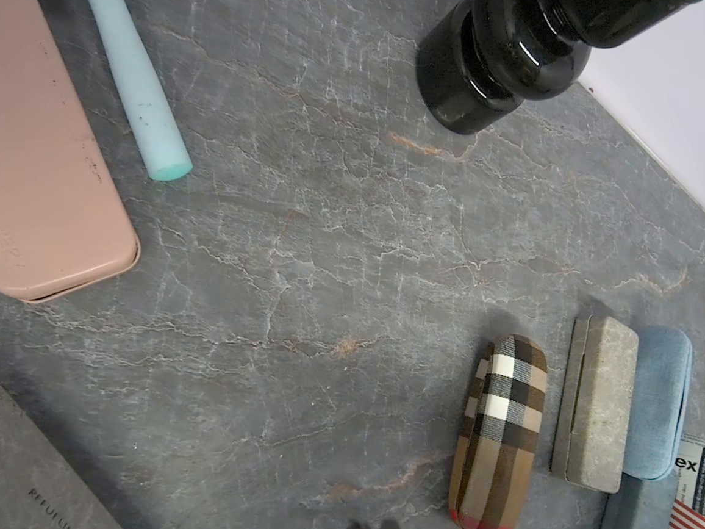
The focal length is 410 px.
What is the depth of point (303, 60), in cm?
30.7
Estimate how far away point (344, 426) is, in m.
0.309
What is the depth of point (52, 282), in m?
0.205
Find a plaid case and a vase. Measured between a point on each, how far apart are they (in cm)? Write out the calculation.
Plaid case: at (505, 400), depth ≈ 33.5 cm
Vase: at (554, 6), depth ≈ 26.2 cm
Offset in the image plane ≈ 25.0 cm
Depth offset = 33.5 − 26.2 = 7.3 cm
Total distance = √(offset in the image plane² + depth offset²) = √(25.0² + 7.3²) = 26.0 cm
